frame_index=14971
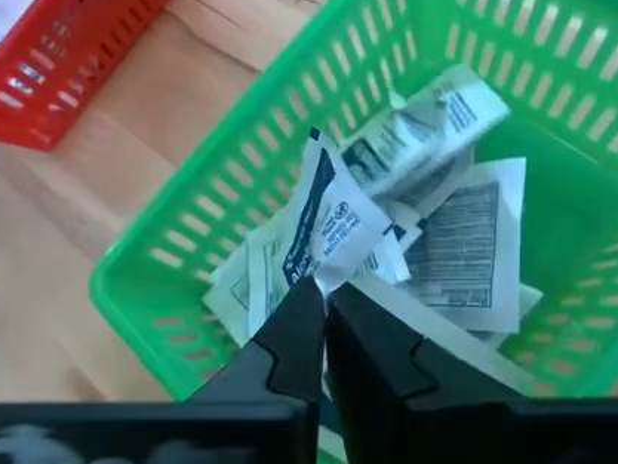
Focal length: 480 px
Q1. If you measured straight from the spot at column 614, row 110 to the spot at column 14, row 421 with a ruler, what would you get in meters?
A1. I get 0.165m.

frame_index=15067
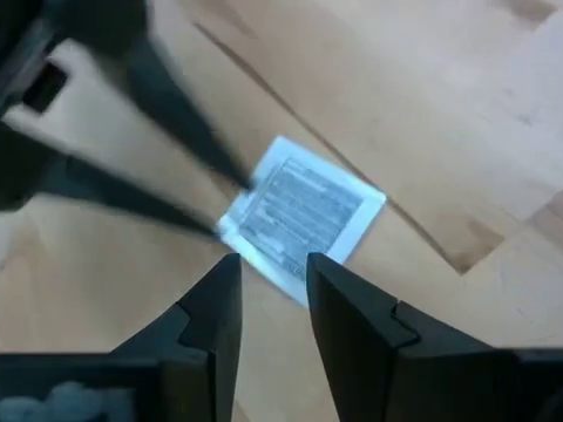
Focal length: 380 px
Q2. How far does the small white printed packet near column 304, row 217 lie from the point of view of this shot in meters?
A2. Looks like 0.147m.

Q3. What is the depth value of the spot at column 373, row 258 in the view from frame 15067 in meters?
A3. It's roughly 0.136m from the lens.

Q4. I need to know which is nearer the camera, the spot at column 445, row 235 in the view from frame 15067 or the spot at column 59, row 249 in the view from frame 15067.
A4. I'd say the spot at column 445, row 235 in the view from frame 15067.

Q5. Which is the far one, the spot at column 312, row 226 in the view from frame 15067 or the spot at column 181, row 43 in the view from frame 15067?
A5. I think the spot at column 181, row 43 in the view from frame 15067.

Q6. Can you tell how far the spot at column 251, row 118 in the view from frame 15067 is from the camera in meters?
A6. 0.165m, roughly.

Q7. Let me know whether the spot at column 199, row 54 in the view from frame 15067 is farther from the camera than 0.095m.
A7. yep

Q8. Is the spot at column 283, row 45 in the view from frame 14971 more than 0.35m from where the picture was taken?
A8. nope

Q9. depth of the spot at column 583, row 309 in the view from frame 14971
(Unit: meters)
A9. Depth: 0.132m.

